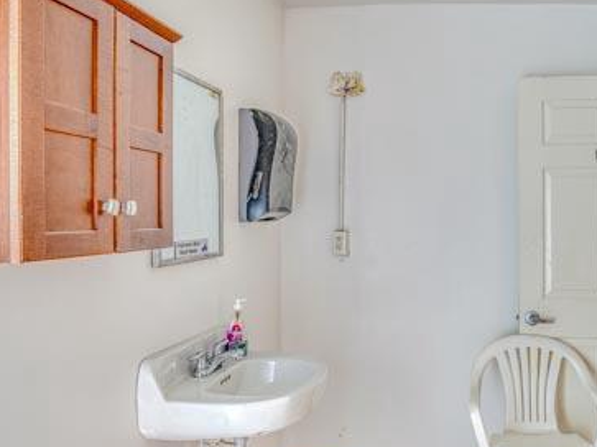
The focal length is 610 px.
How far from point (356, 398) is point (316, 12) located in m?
1.95

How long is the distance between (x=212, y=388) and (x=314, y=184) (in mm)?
1387

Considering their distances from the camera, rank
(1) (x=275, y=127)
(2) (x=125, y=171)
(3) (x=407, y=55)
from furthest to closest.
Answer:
(3) (x=407, y=55), (1) (x=275, y=127), (2) (x=125, y=171)

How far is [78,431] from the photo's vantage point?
148 centimetres

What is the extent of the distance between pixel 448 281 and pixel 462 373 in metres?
0.46

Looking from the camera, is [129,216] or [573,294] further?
[573,294]

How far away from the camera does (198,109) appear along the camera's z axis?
2090 mm

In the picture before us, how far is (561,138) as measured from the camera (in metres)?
2.67

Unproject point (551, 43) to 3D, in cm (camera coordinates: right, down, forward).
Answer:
(123, -88, 286)

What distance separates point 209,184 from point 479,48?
1571 millimetres

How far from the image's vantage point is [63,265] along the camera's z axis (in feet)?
4.70

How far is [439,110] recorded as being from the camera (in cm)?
294

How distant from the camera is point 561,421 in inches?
104

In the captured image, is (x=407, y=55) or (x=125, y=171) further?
(x=407, y=55)

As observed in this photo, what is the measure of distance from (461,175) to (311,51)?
97 centimetres

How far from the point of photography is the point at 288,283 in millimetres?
3094

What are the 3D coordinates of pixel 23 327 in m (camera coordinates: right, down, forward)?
(-0.56, 0.22, 1.31)

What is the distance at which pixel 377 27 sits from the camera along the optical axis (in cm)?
301

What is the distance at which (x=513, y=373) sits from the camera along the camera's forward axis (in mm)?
2645

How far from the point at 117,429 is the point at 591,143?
225cm

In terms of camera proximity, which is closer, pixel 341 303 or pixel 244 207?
pixel 244 207

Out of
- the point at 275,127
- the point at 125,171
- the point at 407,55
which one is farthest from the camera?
the point at 407,55

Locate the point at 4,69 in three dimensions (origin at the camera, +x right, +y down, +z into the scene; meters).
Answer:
(-0.48, -0.25, 1.06)
